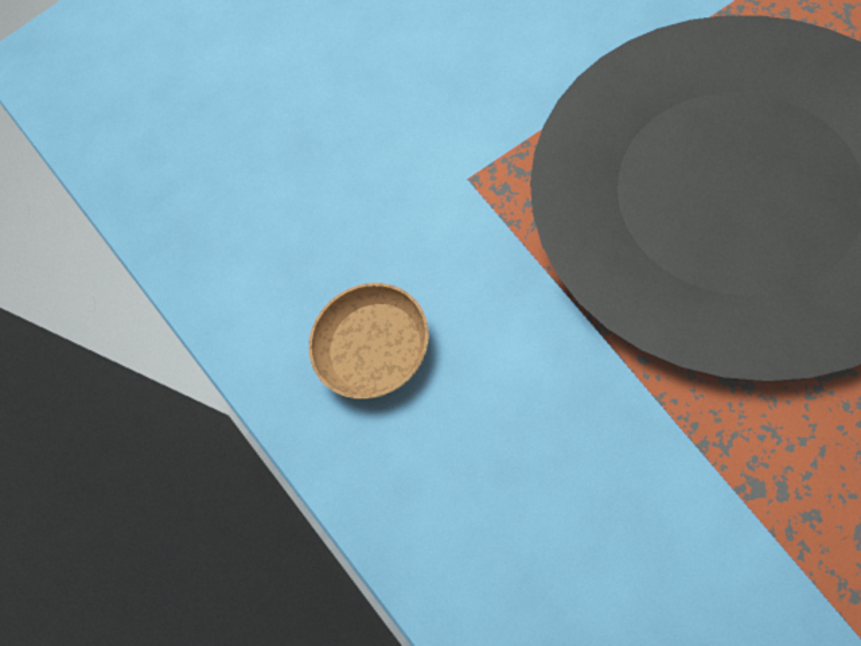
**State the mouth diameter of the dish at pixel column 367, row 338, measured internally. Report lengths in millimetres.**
61 millimetres

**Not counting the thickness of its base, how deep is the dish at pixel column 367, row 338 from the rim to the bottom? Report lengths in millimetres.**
12 millimetres

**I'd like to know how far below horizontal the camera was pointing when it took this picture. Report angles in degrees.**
65°

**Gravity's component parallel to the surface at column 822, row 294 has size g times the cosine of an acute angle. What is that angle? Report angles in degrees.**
71°

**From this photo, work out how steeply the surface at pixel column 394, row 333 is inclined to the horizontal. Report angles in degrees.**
0°

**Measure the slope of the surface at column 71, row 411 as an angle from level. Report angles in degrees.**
90°

